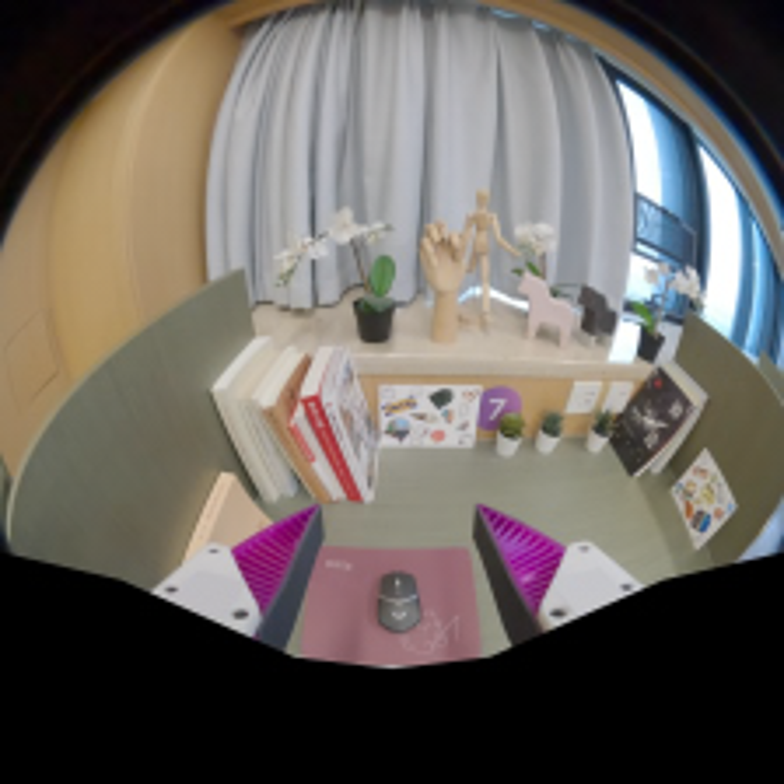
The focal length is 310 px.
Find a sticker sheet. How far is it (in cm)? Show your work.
Position in the image: (421, 418)
Endpoints: (379, 416), (477, 416)
Size in pixels = 477 - 379 = 98 px
Real size ≈ 21.1 cm
Depth = focal length × real size / size in pixels = 310 × 21.1 / 98 = 66.7 cm
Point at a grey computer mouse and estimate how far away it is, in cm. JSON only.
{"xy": [397, 596], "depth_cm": 36.2}
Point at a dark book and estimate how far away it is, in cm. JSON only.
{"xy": [631, 449], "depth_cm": 57.7}
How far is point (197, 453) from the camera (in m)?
0.36
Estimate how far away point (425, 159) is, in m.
0.68
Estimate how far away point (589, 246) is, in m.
0.75
